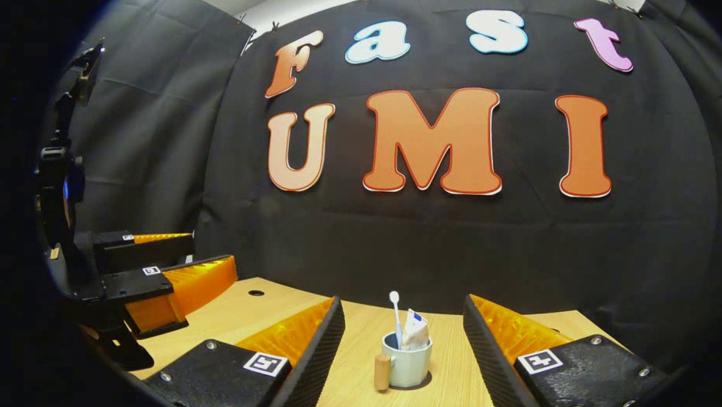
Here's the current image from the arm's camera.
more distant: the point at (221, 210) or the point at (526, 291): The point at (221, 210)
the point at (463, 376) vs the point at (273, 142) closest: The point at (463, 376)
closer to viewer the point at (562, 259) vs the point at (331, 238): The point at (562, 259)
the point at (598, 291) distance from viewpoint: 0.396 metres
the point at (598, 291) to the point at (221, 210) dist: 1.320 metres
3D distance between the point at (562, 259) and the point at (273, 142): 1.003 metres
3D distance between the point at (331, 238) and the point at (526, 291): 0.579 metres
